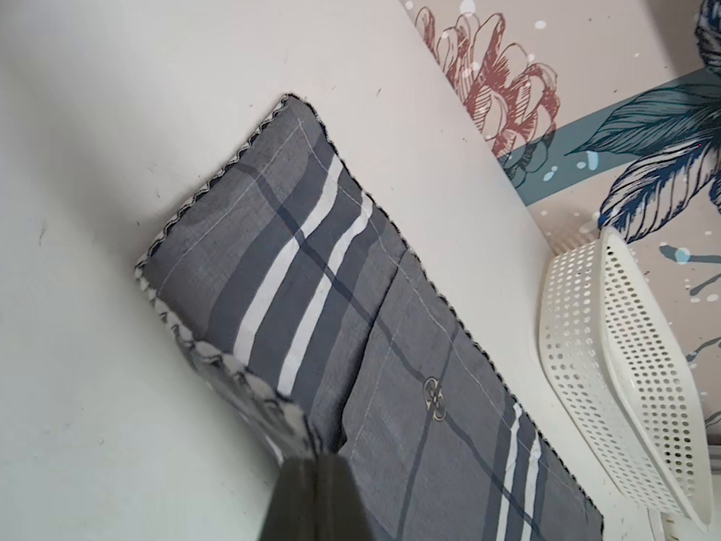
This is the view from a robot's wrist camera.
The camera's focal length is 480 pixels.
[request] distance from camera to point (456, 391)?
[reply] about 47.0 centimetres
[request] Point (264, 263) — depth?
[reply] about 32.7 centimetres
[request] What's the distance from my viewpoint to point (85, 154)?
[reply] about 24.7 centimetres
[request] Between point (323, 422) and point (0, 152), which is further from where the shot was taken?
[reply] point (323, 422)
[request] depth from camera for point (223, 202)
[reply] about 30.8 centimetres
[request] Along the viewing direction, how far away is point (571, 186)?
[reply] about 68.2 centimetres
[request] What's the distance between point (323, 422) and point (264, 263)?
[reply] about 10.9 centimetres
